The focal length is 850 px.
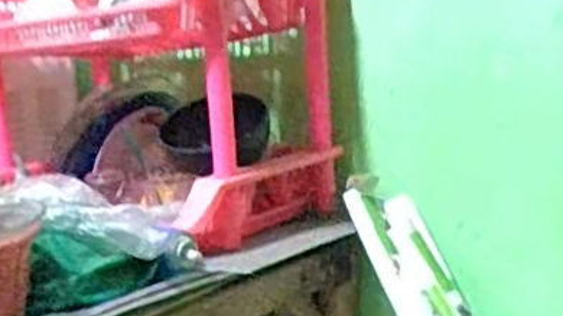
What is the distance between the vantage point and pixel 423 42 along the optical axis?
1.093 meters

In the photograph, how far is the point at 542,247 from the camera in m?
1.081

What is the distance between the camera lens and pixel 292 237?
1068mm

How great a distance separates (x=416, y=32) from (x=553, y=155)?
227 mm

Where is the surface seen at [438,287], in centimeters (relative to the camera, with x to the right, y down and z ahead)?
(19.5, 16.2, 106.6)

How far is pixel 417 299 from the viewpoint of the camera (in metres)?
1.049

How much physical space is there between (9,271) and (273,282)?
38.1 centimetres

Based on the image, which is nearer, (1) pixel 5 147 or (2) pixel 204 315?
(2) pixel 204 315

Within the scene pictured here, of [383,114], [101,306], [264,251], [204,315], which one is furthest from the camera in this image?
[383,114]

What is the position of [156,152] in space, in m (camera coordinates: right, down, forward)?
(-0.156, -0.007, 1.049)

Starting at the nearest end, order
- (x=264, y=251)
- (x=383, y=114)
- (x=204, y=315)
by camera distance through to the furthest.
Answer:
(x=204, y=315), (x=264, y=251), (x=383, y=114)

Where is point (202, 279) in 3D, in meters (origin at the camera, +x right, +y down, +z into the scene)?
(-0.085, 0.131, 0.904)

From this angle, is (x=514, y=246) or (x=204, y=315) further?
(x=514, y=246)

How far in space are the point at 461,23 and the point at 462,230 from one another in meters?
0.267

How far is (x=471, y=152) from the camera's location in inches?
43.10

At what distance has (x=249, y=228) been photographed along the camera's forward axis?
40.84 inches

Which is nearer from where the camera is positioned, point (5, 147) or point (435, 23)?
point (435, 23)

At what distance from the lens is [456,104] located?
1089 millimetres

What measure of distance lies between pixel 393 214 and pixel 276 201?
0.156 m

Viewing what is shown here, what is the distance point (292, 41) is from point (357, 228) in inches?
12.59

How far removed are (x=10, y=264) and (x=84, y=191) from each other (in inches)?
6.76

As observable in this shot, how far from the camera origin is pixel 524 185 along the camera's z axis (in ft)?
3.529

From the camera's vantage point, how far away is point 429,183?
1129 millimetres
